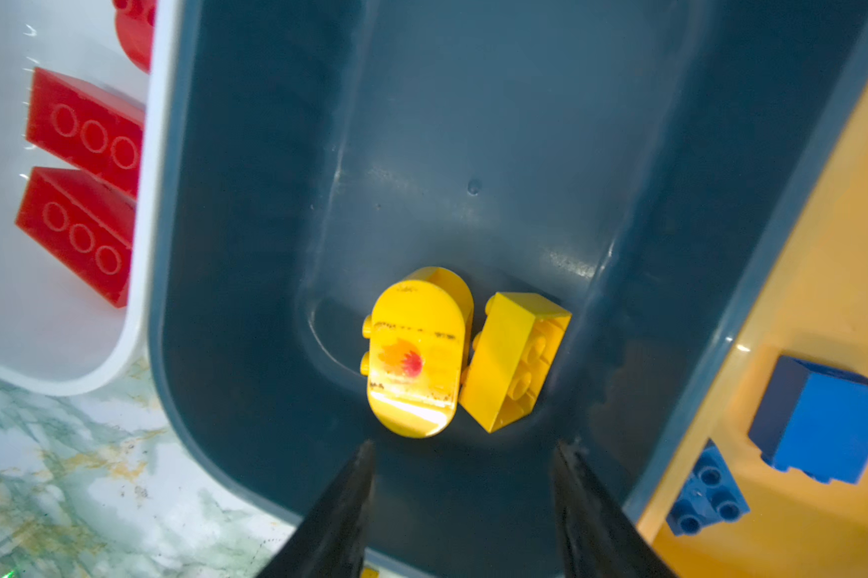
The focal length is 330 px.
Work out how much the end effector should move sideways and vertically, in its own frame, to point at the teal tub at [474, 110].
Right: 0.8 cm, then up: 8.1 cm.
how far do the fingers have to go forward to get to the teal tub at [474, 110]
Approx. 9.6 cm.
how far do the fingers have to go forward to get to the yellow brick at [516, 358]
Approx. 3.6 cm.
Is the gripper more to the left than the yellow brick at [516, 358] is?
Yes.
